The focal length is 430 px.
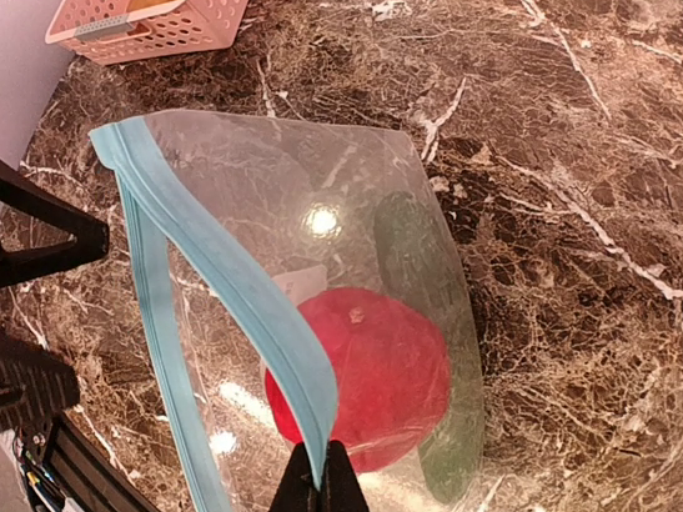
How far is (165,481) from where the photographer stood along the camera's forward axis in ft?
0.98

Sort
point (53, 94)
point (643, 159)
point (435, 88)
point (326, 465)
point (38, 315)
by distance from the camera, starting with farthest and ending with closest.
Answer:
point (53, 94), point (38, 315), point (435, 88), point (643, 159), point (326, 465)

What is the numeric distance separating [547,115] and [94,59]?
0.45 m

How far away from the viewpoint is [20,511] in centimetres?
34.8

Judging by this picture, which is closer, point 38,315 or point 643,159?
point 643,159

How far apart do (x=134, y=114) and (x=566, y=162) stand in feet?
1.25

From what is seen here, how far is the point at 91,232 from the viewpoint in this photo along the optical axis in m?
0.15

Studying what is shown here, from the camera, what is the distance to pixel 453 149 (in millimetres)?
273

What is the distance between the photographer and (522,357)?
24.1 centimetres

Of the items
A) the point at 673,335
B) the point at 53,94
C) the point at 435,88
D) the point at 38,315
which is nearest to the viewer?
the point at 673,335

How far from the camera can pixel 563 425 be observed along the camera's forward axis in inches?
8.86

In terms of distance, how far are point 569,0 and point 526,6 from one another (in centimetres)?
3.8

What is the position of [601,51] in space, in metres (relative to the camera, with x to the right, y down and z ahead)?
(0.192, -0.146, 0.249)

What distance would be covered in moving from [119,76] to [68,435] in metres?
0.38

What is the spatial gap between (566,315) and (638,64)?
0.628 feet

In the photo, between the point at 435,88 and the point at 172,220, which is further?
the point at 435,88

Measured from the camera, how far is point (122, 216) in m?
0.35

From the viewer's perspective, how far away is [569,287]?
23.8 centimetres

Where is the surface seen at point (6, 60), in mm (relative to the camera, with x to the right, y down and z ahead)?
(-430, -251, 393)

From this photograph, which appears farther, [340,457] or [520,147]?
[520,147]

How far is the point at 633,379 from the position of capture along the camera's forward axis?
0.708 ft

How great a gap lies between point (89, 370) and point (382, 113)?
33.9cm

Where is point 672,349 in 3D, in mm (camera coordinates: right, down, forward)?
(208, 60, 210)
